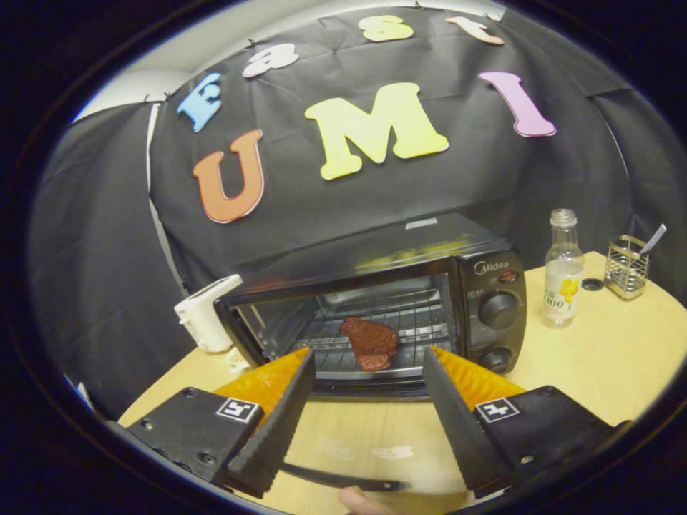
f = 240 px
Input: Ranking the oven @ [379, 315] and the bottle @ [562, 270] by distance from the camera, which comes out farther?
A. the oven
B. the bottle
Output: A.
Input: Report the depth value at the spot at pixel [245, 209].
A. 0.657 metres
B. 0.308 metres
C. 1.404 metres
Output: A.
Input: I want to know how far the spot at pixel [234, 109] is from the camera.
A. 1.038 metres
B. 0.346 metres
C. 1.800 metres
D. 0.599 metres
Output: D.
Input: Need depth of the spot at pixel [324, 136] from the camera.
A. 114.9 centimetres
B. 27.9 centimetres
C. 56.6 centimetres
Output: C.
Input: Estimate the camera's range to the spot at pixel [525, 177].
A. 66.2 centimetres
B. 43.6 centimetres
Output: B.
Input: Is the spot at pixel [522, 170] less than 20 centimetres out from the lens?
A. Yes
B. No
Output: B.
